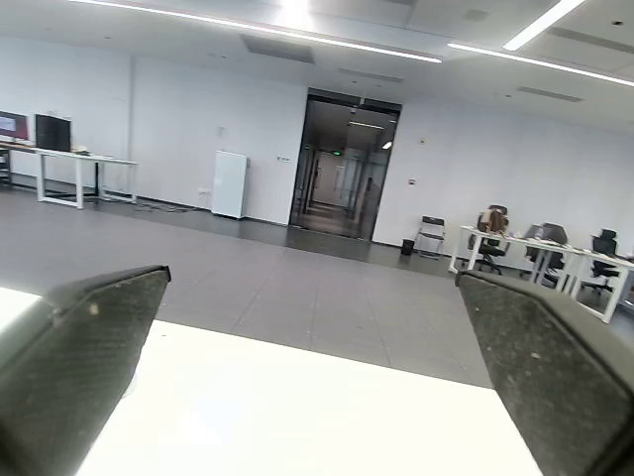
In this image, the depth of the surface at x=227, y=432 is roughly 27 cm.
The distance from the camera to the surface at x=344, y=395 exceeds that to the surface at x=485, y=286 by 28 cm.
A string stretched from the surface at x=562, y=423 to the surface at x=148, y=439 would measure 30 cm.
